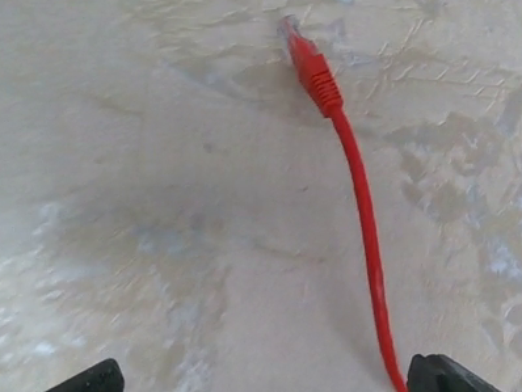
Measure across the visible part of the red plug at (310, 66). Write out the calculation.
Actual size ≈ 4.6 cm
Endpoints: (288, 16), (332, 114)
Size in pixels = √((332 − 288)² + (114 − 16)²) = 107 px
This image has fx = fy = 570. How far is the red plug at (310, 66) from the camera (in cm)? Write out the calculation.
Depth = focal length × actual size / size in pixels = 570 × 4.6 / 107 = 24.5 cm
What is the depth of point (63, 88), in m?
0.21
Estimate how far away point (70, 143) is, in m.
0.21
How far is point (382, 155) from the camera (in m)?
0.25
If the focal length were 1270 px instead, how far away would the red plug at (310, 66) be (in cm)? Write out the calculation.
Depth = focal length × actual size / size in pixels = 1270 × 4.6 / 107 = 54.6 cm
